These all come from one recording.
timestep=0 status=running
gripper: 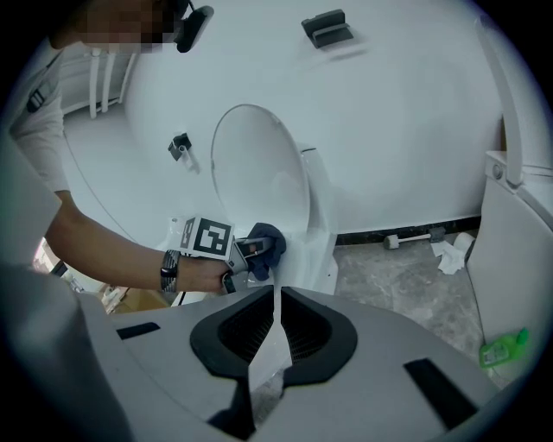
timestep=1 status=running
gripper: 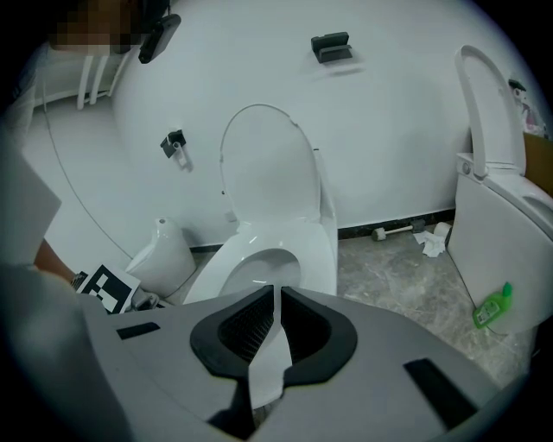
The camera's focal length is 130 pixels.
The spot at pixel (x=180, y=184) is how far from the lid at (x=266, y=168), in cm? It's about 99.2 cm.
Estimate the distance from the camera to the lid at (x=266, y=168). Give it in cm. 40.9 cm, roughly.
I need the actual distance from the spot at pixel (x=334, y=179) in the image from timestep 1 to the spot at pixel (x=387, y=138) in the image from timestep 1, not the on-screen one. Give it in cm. It comes to 35.0 cm.
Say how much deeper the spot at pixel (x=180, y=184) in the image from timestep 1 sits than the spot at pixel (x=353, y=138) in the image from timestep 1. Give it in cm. Something like 44.0 cm.
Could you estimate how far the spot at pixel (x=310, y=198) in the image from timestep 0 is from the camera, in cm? Depth: 33.0 cm.
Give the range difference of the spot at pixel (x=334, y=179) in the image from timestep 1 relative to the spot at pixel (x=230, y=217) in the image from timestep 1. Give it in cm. My estimate is -33.3 cm.
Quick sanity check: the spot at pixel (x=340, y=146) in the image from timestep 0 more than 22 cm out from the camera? yes
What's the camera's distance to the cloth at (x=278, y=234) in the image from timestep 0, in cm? About 28.8 cm from the camera.
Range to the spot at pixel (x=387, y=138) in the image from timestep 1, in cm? The depth is 45.9 cm.
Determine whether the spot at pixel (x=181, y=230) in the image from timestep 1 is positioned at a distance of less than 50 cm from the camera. no
